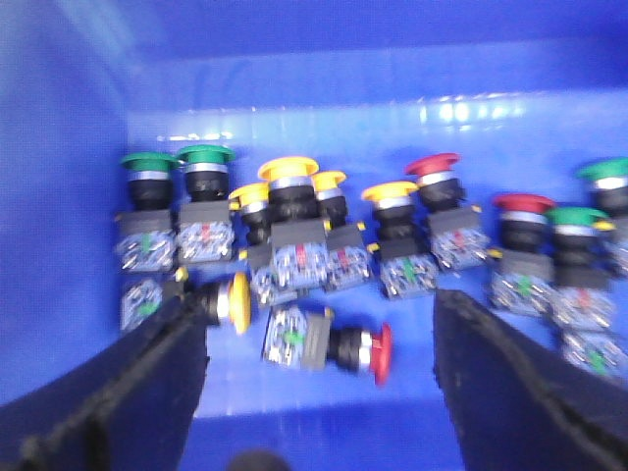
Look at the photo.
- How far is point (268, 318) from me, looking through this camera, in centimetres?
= 30.8
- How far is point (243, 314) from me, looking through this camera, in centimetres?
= 29.8
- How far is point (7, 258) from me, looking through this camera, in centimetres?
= 20.5
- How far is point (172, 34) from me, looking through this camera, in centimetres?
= 33.6
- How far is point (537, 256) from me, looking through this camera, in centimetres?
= 30.7
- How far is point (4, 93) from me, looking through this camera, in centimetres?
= 21.1
